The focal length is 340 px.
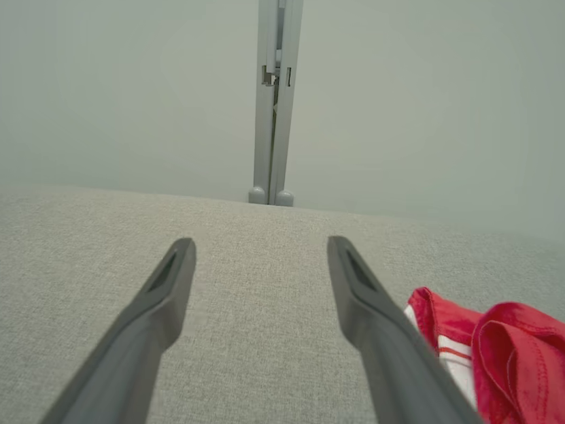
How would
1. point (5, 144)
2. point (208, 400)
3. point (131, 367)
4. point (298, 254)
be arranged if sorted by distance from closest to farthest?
point (131, 367) < point (208, 400) < point (298, 254) < point (5, 144)

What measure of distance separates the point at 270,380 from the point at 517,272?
29.8cm

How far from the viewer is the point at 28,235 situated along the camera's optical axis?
33.0 cm

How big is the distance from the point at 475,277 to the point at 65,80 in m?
0.849

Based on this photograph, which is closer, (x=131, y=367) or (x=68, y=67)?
(x=131, y=367)

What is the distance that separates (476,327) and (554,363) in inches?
1.73

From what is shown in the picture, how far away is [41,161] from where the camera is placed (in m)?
0.815

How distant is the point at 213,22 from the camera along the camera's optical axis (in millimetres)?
637

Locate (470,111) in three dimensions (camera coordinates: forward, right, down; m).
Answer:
(0.661, 0.349, -0.188)

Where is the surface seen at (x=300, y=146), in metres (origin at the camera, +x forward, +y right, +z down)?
(0.735, 0.039, -0.140)

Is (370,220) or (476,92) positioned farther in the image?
(476,92)

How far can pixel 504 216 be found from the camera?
747 mm

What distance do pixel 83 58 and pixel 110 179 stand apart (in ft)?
0.923

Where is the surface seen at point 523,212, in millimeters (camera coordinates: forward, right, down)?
(738, 500, 0)

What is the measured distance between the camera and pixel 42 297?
258 millimetres

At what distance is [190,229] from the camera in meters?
0.371

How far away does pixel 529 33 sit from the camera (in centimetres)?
59.1

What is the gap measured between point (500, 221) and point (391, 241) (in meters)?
0.494

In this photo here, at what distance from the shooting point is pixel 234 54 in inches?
25.95

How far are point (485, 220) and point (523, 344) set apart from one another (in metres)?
0.628

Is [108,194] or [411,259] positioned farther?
[108,194]

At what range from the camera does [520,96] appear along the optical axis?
0.639m

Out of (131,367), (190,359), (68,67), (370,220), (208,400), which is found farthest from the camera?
(68,67)
